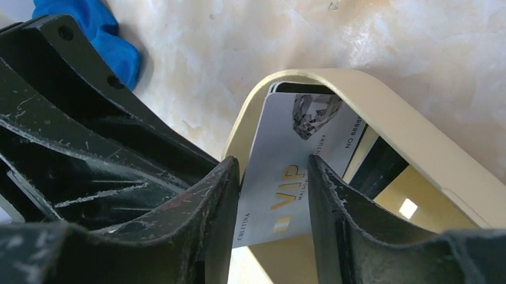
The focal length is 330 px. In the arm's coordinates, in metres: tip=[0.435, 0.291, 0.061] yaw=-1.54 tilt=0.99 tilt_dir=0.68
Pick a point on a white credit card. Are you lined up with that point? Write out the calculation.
White credit card: at (287, 152)
Going straight down, the gripper lands at: (274, 161)
Offset right in the picture ≈ 0.011 m
Offset up in the picture ≈ 0.007 m
Picture right, in the arm's axes = (cos(yaw), sin(yaw)) = (cos(-1.54), sin(-1.54)) = (0.031, -1.000)
Picture up, in the arm's axes = (-sin(yaw), cos(yaw)) = (1.000, 0.031)
Move = offset right × picture right + offset up × picture up = 0.011 × (0.031, -1.000) + 0.007 × (1.000, 0.031) = (0.007, -0.011) m
Target = tip + move = (0.435, 0.291) + (0.007, -0.011) = (0.442, 0.280) m
Length of the move = √(0.007² + (-0.011)²) = 0.013 m
Lined up (within 0.02 m)? 0.013 < 0.02, so yes
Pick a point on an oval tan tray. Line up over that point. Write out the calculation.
Oval tan tray: at (418, 152)
Going straight down, the gripper lands at: (274, 161)
Offset right in the picture ≈ 0.063 m
Offset up in the picture ≈ 0.015 m
Picture right, in the arm's axes = (cos(yaw), sin(yaw)) = (cos(-1.54), sin(-1.54)) = (0.031, -1.000)
Picture up, in the arm's axes = (-sin(yaw), cos(yaw)) = (1.000, 0.031)
Move = offset right × picture right + offset up × picture up = 0.063 × (0.031, -1.000) + 0.015 × (1.000, 0.031) = (0.017, -0.063) m
Target = tip + move = (0.435, 0.291) + (0.017, -0.063) = (0.452, 0.228) m
Length of the move = √(0.017² + (-0.063)²) = 0.065 m
Already lined up (within 0.02 m)? 0.065 ≥ 0.02, so no
